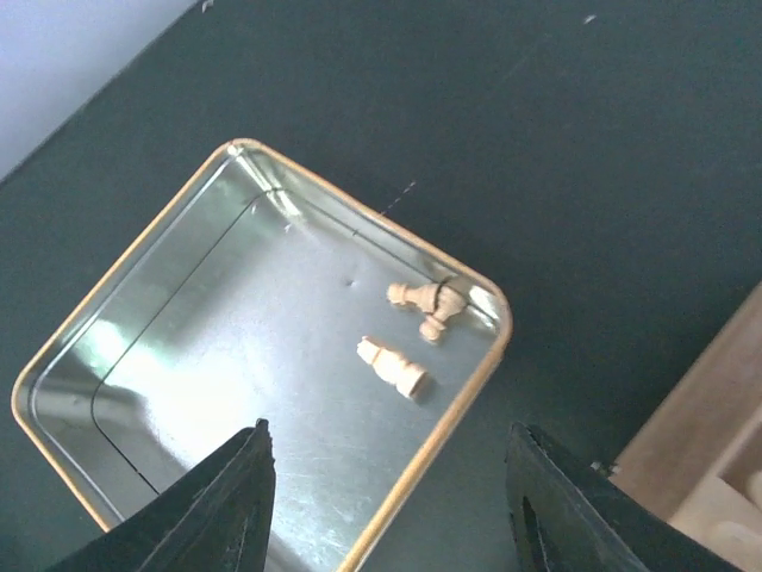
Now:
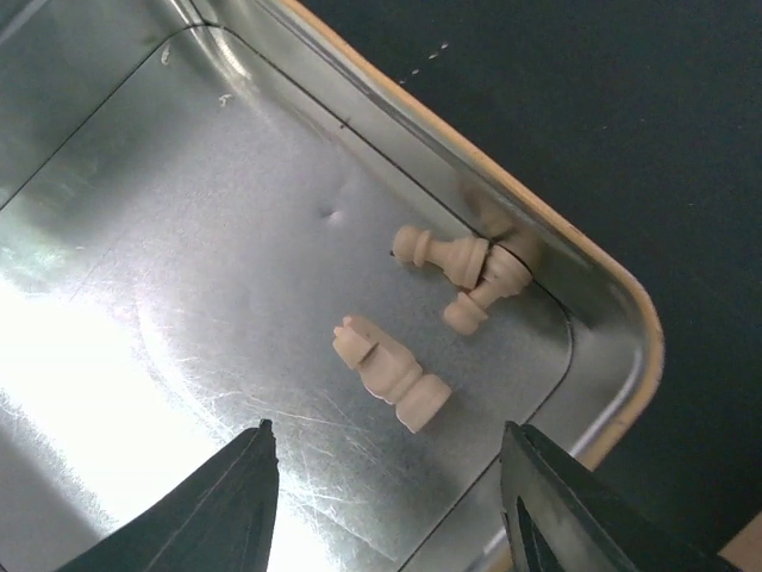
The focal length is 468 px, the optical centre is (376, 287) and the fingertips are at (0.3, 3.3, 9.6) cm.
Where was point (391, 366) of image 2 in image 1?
[391, 359]
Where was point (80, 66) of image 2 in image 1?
[212, 221]
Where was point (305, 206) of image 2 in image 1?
[337, 281]
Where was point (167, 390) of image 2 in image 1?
[264, 396]
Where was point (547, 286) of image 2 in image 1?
[475, 305]
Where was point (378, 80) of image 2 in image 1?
[367, 211]
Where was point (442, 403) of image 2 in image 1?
[420, 375]
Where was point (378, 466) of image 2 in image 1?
[391, 425]
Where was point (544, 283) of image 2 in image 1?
[473, 303]
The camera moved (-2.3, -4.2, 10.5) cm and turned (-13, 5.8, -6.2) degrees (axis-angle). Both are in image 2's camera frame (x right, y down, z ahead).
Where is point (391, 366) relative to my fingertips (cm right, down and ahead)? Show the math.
In image 1: (391, 359)
Lens distortion: small
With the camera's turn undone = (391, 359) rotated by (13, -5.8, 6.2) degrees = (341, 251)
Shift in y = 251 − 366 = -115 px
Pixels from centre = 251 − 287 = -36 px
Depth = (focal length × move down − pixels from centre × move ahead) / shift = (468 × (-4.2) − (-36) × 10.5) / (-115) = (-1965.6 − (-378)) / (-115) = -1587.6 / (-115) = 13.8 cm
Right of the camera = (x − centre x) × depth / focal length = (391 − 376) × 13.8 / 468 = 0.4 cm
Down from the camera = (y − centre y) × depth / focal length = (366 − 287) × 13.8 / 468 = 2.3 cm
From the fingertips = (right, down, depth) − fingertips = (0.4, 2.3, 13.8) − (0.3, 3.3, 9.6) = (0.1, -1.0, 4.2) cm
Between the fingers? no
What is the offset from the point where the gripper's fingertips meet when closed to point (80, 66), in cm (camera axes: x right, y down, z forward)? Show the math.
In image 1: (212, 221)
Lens distortion: small
With the camera's turn undone = (212, 221) rotated by (13, -5.8, 6.2) degrees = (159, 79)
Shift in x = 159 − 80 = 79 px
Pixels from centre = 159 − 376 = -217 px
Depth = (focal length × move right − pixels from centre × move ahead) / shift = (468 × (-2.3) − (-217) × 10.5) / 79 = (-1076.4 − (-2278.5)) / 79 = 1202.1 / 79 = 15.2 cm
Right of the camera ≈ -9.8 cm
Down from the camera ≈ -7.3 cm
From the fingertips = (right, down, depth) − fingertips = (-9.8, -7.3, 15.2) − (0.3, 3.3, 9.6) = (-10.1, -10.6, 5.6) cm
Between the fingers? no
